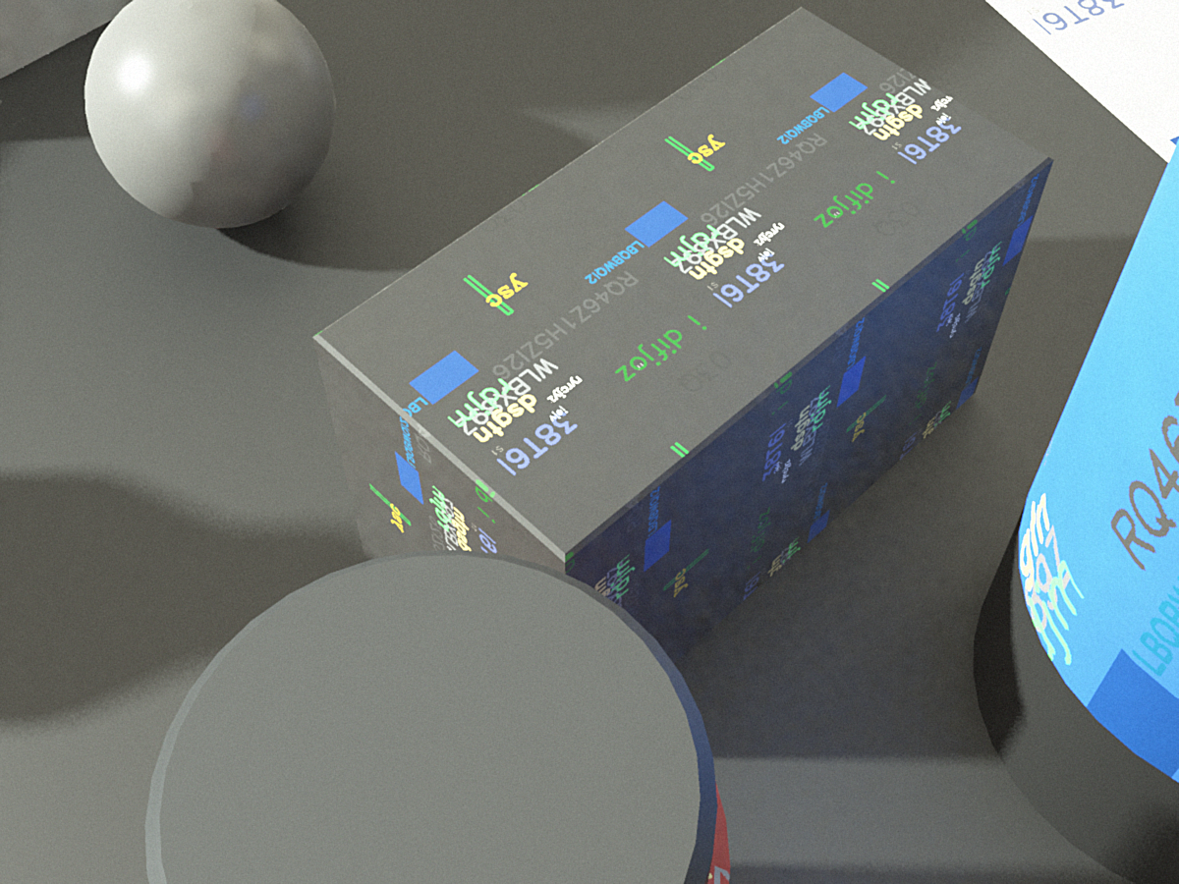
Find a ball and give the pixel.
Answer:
(210, 108)

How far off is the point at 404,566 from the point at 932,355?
0.152 meters

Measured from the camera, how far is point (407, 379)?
0.807 ft

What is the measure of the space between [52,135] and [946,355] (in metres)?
0.235

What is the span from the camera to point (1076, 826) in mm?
269

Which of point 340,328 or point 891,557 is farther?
point 891,557

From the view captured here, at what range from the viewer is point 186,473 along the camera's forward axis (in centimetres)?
32.3

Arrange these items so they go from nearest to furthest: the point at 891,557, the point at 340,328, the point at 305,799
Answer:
the point at 305,799, the point at 340,328, the point at 891,557

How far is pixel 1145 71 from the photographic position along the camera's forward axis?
1.333 metres

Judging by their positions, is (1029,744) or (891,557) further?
(891,557)

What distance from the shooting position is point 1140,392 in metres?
0.205

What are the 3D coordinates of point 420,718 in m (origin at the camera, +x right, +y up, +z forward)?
(-0.019, -0.031, 0.165)

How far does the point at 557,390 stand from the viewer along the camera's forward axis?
0.244m

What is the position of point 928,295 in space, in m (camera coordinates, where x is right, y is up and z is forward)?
(0.062, 0.027, 0.272)

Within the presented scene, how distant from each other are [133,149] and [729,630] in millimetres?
167

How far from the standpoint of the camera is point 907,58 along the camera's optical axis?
0.402 m

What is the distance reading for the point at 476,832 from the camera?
0.157 metres

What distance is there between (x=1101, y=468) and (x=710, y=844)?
0.316 ft
